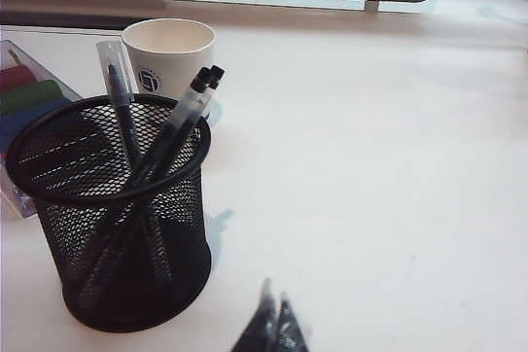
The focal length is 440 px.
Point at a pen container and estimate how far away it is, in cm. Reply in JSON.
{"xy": [130, 251], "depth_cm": 20.7}
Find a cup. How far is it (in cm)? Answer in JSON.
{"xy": [189, 42], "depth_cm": 38.9}
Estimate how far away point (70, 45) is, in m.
0.525
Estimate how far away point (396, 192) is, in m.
0.351
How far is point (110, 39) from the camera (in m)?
0.550
